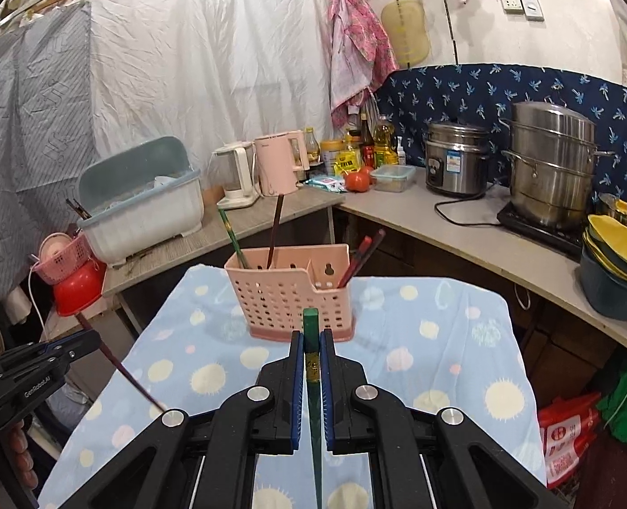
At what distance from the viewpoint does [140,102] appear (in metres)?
0.735

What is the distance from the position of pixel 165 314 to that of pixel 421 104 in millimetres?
1316

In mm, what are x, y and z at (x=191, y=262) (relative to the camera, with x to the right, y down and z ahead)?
(-340, 20, 722)

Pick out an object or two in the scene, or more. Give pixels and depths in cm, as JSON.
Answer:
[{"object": "green chopstick", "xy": [311, 328], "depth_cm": 11.8}, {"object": "counter", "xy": [466, 235], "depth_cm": 63.9}]

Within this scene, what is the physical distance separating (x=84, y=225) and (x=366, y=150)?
1.149 metres

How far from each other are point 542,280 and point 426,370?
36.1 centimetres

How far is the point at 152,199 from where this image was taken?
2.186 feet

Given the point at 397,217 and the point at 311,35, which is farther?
the point at 311,35

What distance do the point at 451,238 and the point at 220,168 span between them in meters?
0.879

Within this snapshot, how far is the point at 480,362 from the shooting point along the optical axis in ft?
1.090

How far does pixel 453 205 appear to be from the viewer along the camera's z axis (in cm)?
83.0

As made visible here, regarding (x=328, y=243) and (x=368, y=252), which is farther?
(x=328, y=243)

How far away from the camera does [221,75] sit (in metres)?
0.876

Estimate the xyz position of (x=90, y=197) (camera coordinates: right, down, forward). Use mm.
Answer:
(-736, -204, 681)

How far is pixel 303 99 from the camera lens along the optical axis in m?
1.120

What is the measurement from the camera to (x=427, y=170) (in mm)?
924

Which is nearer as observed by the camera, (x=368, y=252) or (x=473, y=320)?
(x=368, y=252)

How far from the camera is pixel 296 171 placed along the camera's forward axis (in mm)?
1012
